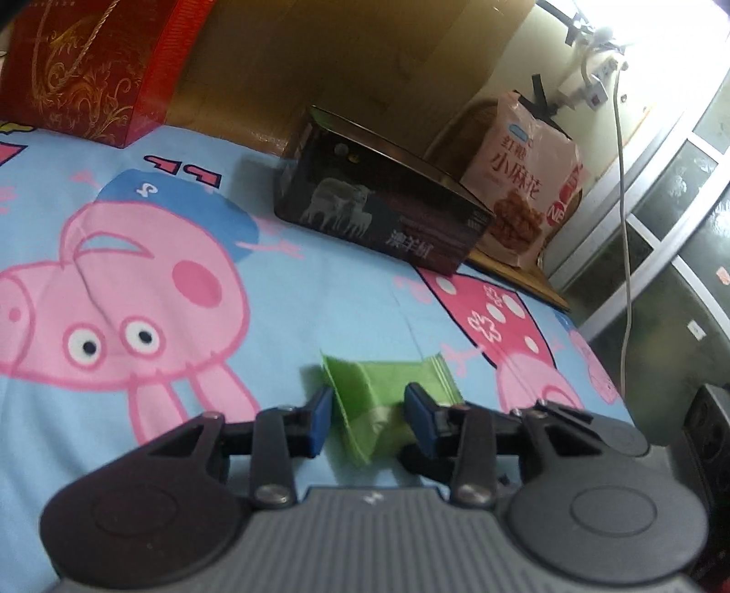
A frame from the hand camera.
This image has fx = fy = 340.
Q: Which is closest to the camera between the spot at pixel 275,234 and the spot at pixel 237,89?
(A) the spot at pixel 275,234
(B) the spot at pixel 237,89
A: (A)
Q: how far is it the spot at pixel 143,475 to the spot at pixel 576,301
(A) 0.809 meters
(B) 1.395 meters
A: (A)
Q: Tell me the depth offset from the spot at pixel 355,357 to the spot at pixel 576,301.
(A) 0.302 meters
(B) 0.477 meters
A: (B)
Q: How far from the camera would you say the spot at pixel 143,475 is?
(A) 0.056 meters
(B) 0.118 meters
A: (A)
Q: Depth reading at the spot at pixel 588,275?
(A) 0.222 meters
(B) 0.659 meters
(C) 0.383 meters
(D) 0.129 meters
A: (B)
